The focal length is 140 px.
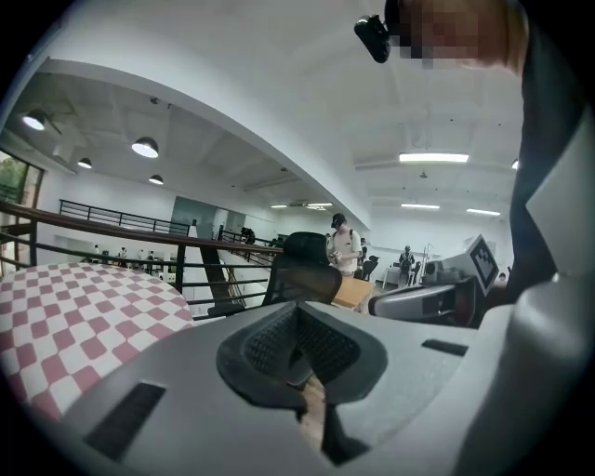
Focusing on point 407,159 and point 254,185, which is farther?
point 254,185

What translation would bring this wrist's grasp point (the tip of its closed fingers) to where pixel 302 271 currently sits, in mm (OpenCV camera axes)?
(40, 189, 771)

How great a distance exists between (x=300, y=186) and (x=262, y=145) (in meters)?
4.07

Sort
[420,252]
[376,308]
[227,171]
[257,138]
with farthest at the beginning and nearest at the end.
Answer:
1. [227,171]
2. [420,252]
3. [257,138]
4. [376,308]

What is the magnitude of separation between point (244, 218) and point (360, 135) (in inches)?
257.37

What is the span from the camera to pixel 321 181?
2.27m

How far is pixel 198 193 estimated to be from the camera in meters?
5.33

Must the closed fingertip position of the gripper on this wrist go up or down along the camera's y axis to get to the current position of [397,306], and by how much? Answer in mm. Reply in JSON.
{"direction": "down", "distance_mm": 23}

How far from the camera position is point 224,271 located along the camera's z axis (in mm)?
5603

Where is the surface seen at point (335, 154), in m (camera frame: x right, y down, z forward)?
(0.817, -1.625, 2.579)

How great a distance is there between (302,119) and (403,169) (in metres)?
2.94

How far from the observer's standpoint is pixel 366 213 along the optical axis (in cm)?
466.9

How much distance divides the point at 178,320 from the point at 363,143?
386.0cm

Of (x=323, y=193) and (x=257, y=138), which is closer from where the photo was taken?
(x=257, y=138)

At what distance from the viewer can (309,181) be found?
2.29 metres

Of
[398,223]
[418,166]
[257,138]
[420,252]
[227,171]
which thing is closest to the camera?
[257,138]

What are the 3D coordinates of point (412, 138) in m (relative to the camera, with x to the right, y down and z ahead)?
(2.387, -1.947, 2.019)

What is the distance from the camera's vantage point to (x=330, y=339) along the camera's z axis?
2.60 inches

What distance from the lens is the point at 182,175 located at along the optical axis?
4629mm

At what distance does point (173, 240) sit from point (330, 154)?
2754mm

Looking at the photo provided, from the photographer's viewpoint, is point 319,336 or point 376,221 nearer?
point 319,336

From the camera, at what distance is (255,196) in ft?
24.08

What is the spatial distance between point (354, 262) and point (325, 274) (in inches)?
53.69

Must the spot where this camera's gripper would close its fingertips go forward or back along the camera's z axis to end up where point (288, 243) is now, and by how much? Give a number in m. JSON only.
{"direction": "forward", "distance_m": 0.839}

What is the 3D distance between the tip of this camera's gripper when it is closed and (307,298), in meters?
0.77

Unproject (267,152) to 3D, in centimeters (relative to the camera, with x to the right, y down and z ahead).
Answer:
(-35.0, -103.0, 160.9)

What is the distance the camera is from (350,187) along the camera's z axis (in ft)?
10.78
